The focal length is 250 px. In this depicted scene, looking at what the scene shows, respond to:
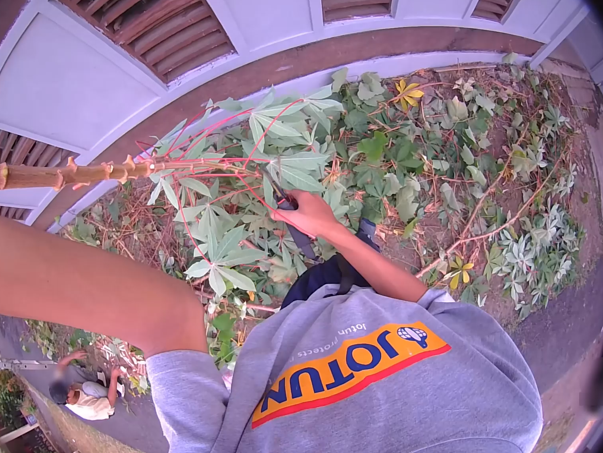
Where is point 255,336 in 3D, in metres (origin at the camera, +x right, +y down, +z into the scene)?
(-0.065, 0.160, 0.326)

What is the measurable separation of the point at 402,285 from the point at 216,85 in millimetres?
1182

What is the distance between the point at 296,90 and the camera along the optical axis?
118.5 cm

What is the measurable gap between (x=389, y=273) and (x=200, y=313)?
0.941 feet

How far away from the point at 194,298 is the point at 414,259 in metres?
1.388

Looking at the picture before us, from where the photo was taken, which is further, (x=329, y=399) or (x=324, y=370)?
(x=324, y=370)

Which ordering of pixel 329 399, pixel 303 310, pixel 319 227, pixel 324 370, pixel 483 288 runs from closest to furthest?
pixel 329 399 < pixel 324 370 < pixel 303 310 < pixel 319 227 < pixel 483 288

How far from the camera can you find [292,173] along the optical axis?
54.3 cm

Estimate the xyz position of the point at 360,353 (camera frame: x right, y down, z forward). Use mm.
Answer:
(64, 131, 225)

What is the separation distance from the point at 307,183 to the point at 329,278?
0.691 ft

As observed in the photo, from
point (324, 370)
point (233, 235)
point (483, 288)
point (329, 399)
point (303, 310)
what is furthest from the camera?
point (483, 288)

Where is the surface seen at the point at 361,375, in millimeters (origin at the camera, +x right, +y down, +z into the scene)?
(60, 142, 198)

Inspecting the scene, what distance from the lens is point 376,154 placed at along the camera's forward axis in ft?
4.221

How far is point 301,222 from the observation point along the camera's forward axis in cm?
41.3

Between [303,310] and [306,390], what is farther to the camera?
[303,310]

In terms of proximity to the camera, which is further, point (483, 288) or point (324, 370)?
point (483, 288)

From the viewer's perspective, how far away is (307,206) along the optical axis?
43.0 centimetres

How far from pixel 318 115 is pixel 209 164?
0.940ft

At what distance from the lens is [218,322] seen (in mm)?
1332

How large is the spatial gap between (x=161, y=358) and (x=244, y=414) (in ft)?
0.329

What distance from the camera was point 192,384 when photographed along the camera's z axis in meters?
0.169

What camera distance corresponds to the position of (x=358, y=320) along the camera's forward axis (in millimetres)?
281

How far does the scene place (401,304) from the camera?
1.039ft
